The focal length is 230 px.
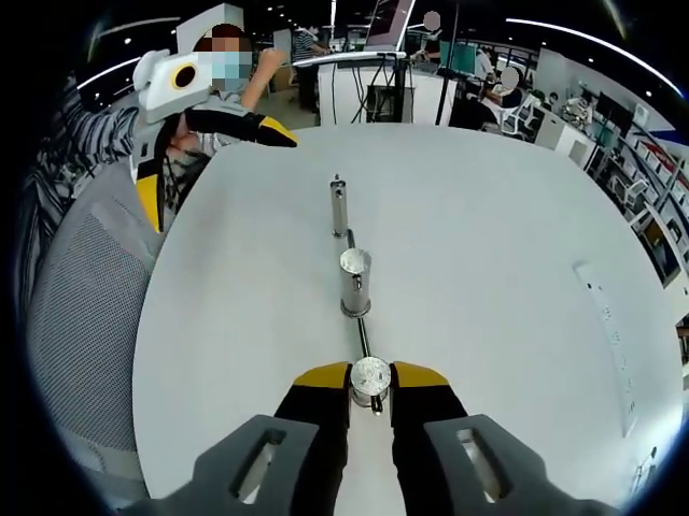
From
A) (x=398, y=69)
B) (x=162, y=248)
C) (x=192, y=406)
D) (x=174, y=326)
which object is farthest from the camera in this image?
(x=398, y=69)

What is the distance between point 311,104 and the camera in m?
2.82

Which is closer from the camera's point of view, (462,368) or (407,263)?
(462,368)

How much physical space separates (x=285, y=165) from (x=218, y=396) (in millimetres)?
331

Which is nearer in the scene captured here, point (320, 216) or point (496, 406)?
point (496, 406)

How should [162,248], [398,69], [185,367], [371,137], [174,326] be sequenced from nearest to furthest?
[185,367]
[174,326]
[162,248]
[371,137]
[398,69]

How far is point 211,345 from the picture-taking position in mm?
162

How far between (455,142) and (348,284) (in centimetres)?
43.9

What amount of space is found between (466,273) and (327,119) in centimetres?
206.4

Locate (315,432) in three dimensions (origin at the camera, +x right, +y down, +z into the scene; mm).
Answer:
(-12, 50, 53)

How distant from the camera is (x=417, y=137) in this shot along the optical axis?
0.41 m

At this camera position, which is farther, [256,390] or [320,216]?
[320,216]

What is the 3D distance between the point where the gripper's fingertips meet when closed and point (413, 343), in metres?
0.06

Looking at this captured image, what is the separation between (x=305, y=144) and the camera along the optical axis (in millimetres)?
379

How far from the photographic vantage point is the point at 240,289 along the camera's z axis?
197mm

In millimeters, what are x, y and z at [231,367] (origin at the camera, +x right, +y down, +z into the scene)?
(-104, 86, 153)

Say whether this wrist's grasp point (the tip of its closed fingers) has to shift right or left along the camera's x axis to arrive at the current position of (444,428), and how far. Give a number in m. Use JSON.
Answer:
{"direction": "right", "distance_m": 0.022}

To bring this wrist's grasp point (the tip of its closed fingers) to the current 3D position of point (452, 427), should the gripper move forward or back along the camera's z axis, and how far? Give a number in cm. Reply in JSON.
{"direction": "back", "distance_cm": 7.4}

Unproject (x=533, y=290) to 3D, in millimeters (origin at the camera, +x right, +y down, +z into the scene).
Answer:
(194, 31, 197)

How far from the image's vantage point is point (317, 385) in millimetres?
86

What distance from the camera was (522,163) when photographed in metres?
0.39

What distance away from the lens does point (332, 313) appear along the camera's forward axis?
0.611 feet

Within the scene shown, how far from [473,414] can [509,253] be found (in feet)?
0.61

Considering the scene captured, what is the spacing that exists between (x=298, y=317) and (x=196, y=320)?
107 millimetres

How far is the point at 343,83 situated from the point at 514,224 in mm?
1910

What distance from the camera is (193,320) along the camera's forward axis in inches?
6.85

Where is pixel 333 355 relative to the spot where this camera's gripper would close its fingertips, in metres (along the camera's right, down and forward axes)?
(-0.023, 0.009, 0.040)
